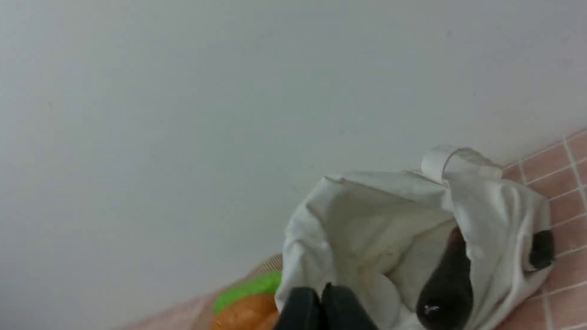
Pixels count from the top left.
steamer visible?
No
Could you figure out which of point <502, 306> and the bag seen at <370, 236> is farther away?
The bag seen at <370, 236> is the more distant one.
